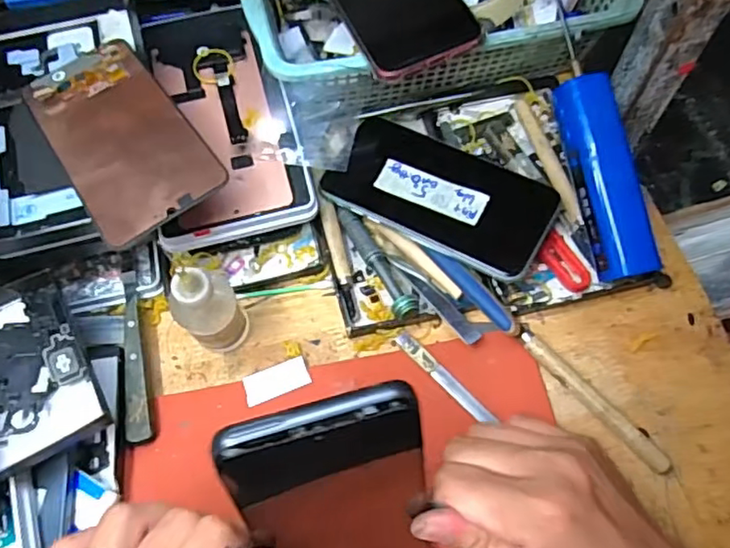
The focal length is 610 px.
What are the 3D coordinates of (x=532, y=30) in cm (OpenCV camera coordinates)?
(11.2, -16.2, 40.4)

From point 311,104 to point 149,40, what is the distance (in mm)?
130

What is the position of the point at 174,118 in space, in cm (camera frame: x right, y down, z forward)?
(-11.2, -9.1, 35.7)

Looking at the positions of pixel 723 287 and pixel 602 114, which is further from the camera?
pixel 723 287

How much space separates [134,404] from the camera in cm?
35.6

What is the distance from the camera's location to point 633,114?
0.39 meters

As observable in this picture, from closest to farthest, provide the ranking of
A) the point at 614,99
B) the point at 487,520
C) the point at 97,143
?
the point at 487,520
the point at 97,143
the point at 614,99

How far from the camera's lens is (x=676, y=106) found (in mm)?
689

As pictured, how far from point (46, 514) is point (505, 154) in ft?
1.18

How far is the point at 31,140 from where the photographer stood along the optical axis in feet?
1.21

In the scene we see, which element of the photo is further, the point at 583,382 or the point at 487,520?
the point at 583,382

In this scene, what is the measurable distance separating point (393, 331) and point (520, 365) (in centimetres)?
8.1

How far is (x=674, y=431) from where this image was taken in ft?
1.19

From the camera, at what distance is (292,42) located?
0.45 metres

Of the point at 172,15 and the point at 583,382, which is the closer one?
the point at 583,382

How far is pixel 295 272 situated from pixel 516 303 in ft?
0.48

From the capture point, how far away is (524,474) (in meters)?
0.27

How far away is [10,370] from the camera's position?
1.101 ft

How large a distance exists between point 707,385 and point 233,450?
0.30 metres

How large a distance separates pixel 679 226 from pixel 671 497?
264mm

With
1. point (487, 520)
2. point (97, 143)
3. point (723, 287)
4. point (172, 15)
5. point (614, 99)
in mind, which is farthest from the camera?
point (723, 287)

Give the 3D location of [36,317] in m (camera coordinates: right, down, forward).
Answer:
(-0.190, 0.025, 0.353)

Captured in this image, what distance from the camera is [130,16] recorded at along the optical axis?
411 millimetres
